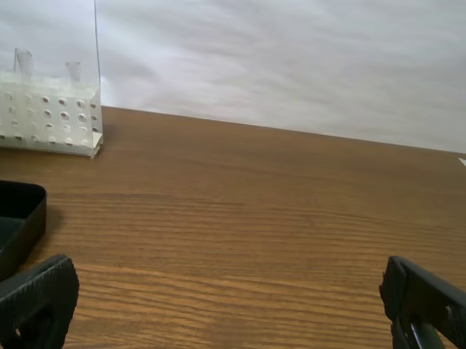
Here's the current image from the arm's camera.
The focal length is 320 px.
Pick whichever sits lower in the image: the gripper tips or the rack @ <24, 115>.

The gripper tips are lower in the image.

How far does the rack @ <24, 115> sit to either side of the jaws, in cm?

Something like 29.2 centimetres left.

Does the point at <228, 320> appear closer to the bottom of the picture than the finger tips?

Yes.

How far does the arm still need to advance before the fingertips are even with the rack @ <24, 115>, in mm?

306 millimetres ahead.

